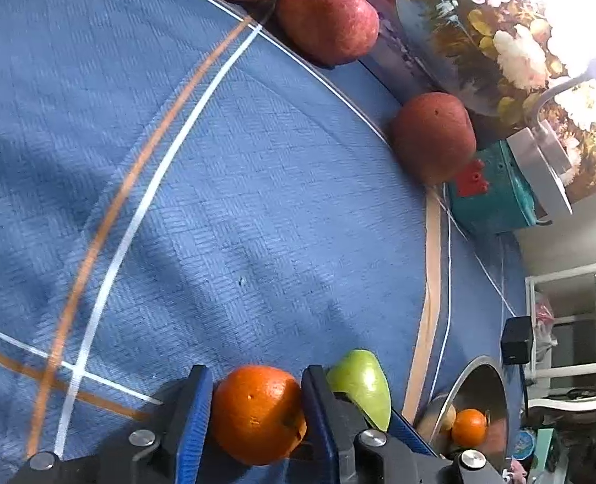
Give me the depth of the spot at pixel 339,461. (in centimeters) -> 6.7 cm
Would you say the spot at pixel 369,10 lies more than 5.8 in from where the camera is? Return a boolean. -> true
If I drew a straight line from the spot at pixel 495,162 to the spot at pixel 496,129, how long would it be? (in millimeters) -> 52 mm
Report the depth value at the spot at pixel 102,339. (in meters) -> 0.099 m
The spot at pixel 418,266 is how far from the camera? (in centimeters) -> 24.0 cm
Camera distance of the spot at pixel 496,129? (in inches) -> 12.4 in
